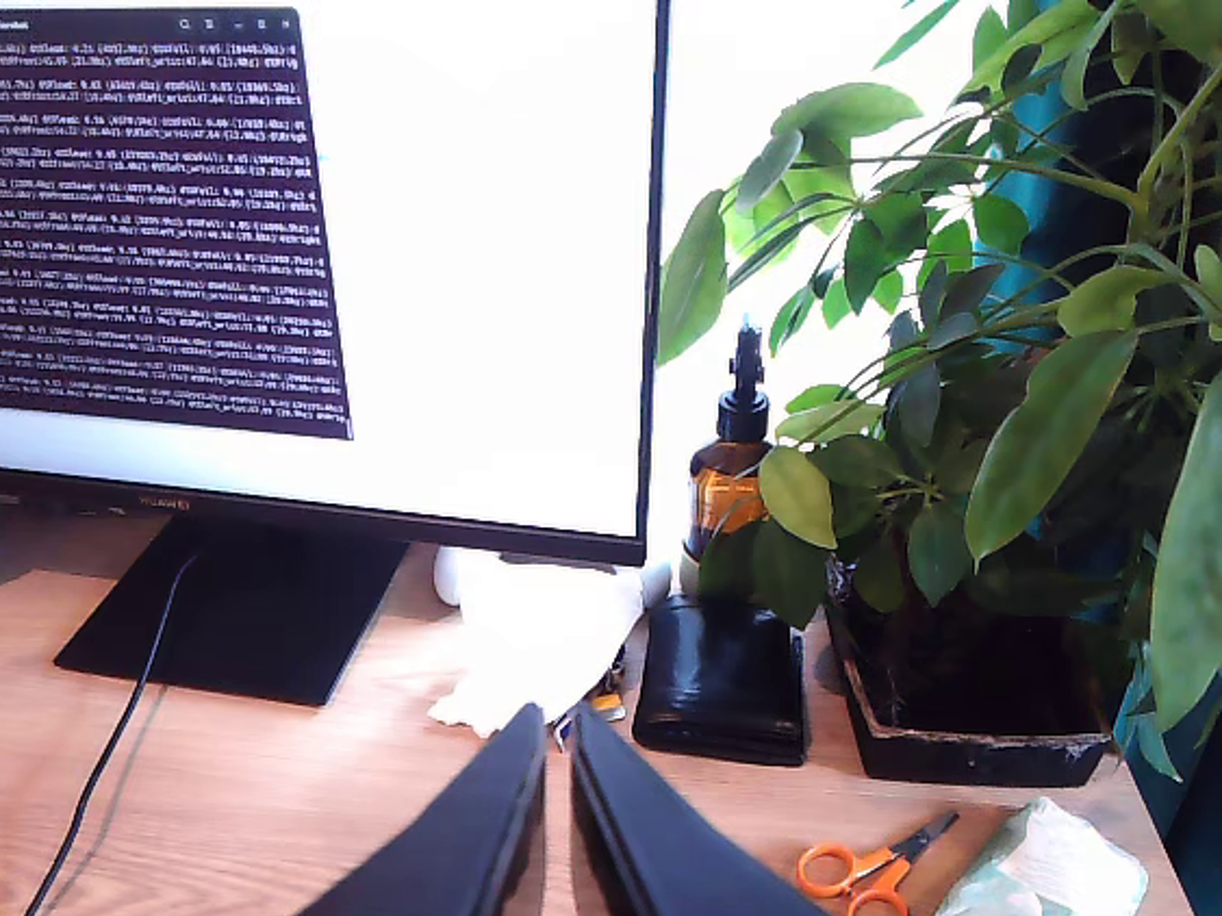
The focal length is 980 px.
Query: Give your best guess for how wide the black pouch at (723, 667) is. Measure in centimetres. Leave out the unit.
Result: 8.8
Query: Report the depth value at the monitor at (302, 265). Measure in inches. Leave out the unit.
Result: 18.2
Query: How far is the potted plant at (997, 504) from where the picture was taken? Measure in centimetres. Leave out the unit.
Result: 26.4
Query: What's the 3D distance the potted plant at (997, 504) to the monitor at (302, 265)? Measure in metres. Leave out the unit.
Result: 0.327
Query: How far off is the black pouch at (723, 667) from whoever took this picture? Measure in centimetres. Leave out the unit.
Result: 56.6
